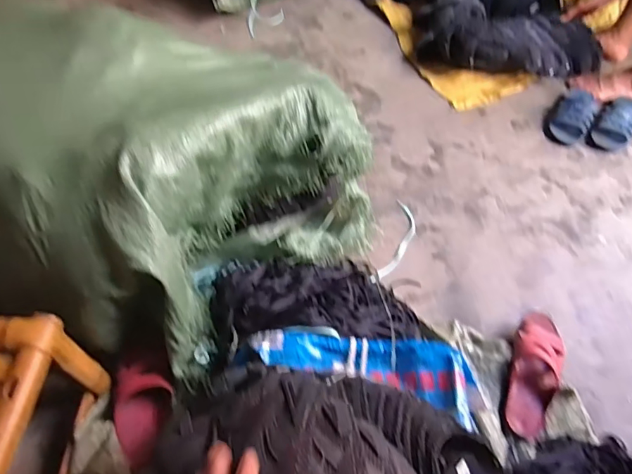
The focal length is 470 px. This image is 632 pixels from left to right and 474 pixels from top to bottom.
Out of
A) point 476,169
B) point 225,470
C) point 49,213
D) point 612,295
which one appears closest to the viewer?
point 225,470

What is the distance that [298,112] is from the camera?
0.852 meters

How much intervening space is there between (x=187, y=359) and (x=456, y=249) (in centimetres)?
62.8

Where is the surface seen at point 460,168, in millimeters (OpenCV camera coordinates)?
(376, -178, 1226)

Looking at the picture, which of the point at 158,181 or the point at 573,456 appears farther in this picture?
the point at 573,456

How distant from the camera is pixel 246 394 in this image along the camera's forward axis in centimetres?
44.6

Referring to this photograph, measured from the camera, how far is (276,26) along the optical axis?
5.371 feet

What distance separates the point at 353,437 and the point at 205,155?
0.514 meters

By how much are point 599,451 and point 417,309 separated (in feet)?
1.253

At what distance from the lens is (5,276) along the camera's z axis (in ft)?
2.376

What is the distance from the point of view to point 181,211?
778mm

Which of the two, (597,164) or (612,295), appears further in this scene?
(597,164)

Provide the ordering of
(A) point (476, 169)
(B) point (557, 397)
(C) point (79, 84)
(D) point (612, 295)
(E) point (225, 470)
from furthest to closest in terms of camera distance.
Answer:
1. (A) point (476, 169)
2. (D) point (612, 295)
3. (B) point (557, 397)
4. (C) point (79, 84)
5. (E) point (225, 470)

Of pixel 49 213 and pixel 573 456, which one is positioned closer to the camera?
pixel 49 213

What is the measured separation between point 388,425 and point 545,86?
1.296 meters

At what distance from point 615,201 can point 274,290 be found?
907 mm

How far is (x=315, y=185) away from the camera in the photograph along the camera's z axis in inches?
34.33

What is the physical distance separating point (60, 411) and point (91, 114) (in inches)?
20.62

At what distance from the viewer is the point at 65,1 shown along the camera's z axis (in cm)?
169.6

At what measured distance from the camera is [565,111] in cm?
130.6

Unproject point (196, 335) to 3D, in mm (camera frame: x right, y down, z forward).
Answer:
(-205, 169, 807)

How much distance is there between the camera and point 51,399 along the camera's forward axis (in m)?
0.833

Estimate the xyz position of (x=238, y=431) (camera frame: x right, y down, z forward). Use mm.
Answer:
(-66, 165, 400)
